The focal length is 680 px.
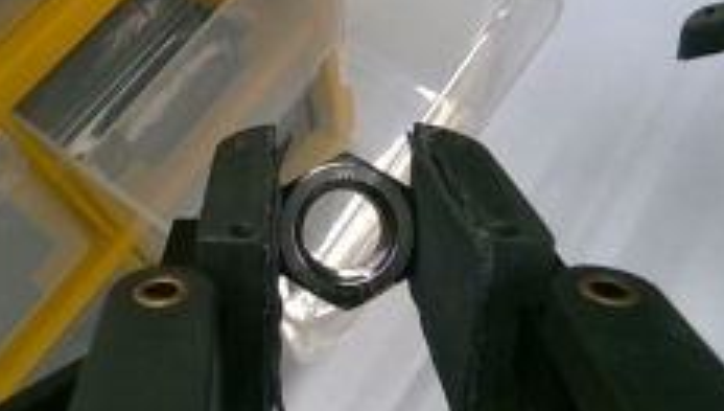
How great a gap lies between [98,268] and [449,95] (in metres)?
0.140

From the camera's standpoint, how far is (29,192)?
196 millimetres

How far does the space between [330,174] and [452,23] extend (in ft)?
0.477

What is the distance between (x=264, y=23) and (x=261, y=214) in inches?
5.78

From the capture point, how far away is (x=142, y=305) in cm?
6.7

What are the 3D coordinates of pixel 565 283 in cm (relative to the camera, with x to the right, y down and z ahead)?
(2.1, 0.8, 7.5)

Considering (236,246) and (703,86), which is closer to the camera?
(236,246)

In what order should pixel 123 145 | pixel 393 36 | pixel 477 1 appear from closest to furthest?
pixel 123 145, pixel 477 1, pixel 393 36

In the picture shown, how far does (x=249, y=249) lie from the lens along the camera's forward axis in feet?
0.251

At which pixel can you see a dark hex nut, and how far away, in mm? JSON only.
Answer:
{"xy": [349, 287], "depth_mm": 97}

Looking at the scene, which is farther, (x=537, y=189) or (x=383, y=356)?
(x=537, y=189)

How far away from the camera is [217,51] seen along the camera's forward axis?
200mm

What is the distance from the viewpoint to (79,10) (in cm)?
16.9

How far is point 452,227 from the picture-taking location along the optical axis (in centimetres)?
8.6

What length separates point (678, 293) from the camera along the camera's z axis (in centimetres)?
34.8

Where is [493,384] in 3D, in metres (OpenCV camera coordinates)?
(0.015, 0.020, 0.083)

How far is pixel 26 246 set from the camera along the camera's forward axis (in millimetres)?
208
